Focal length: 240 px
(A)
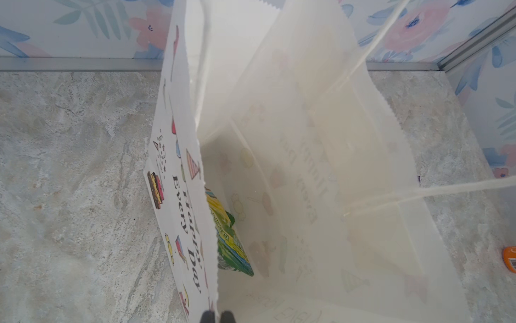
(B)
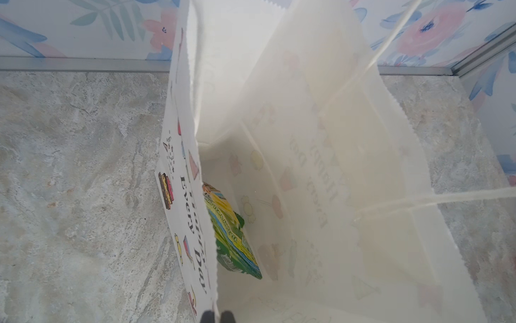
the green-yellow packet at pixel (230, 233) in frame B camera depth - 300 mm
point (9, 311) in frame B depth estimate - 220 mm
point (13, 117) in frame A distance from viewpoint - 290 mm
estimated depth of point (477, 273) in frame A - 545 mm
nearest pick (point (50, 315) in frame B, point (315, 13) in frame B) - point (315, 13) in frame B
